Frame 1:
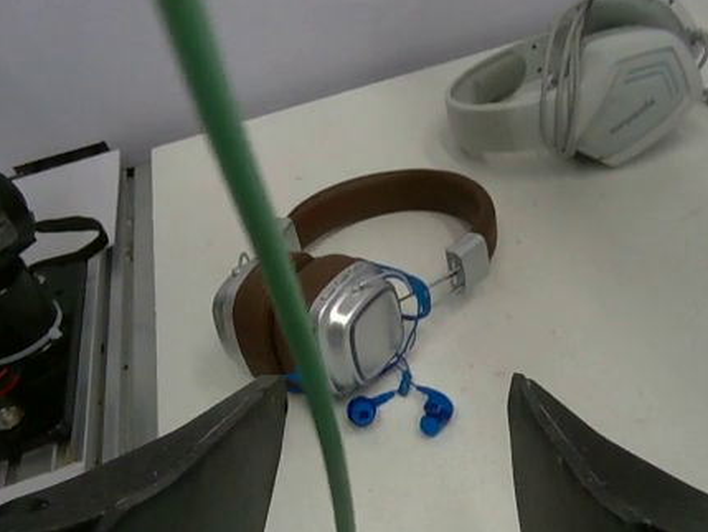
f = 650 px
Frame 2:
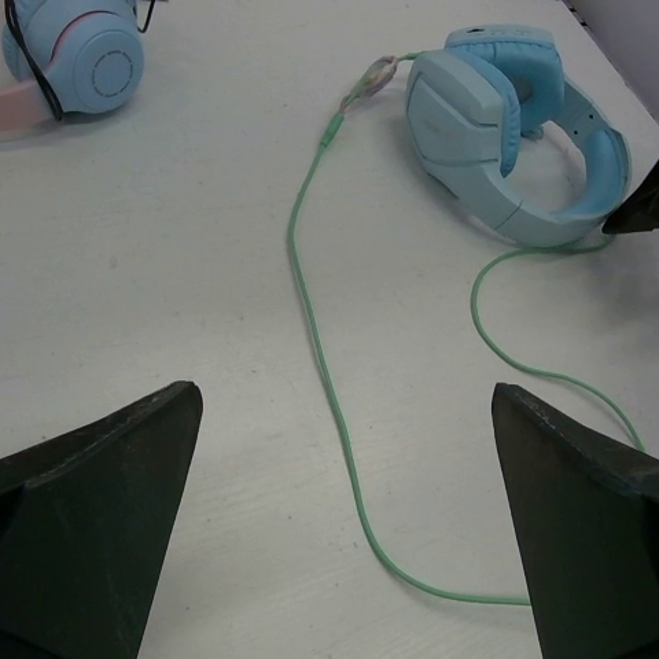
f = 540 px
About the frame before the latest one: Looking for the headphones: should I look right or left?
right
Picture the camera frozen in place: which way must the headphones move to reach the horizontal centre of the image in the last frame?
left
